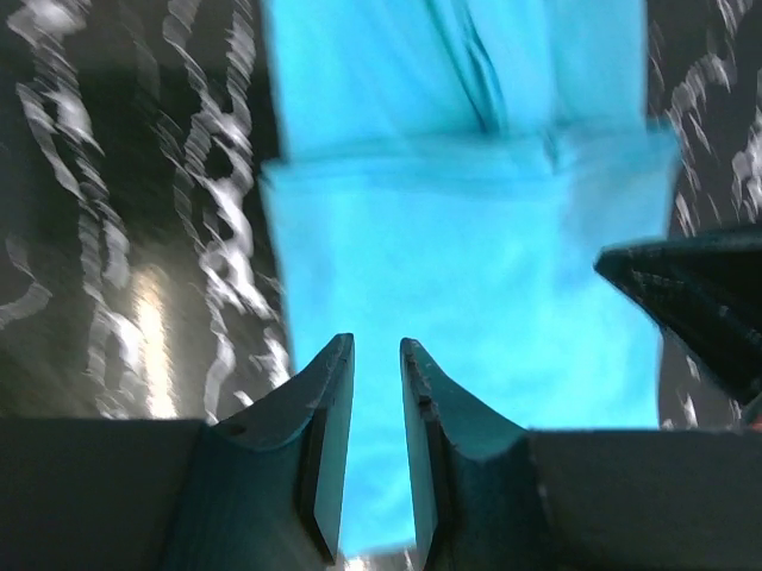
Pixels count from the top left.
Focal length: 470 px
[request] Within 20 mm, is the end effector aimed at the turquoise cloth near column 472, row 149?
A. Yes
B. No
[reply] B.
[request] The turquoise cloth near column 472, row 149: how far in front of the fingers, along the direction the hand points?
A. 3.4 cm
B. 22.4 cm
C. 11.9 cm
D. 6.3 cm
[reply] C.
